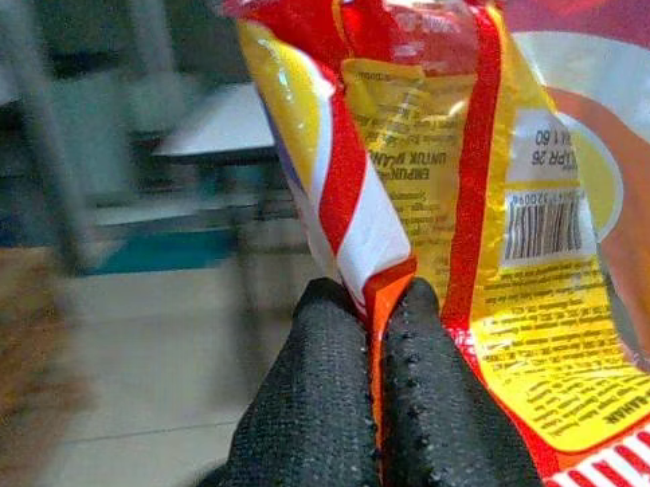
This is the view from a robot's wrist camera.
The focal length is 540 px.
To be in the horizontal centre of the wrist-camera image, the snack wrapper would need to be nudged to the left.
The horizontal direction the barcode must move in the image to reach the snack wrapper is left.
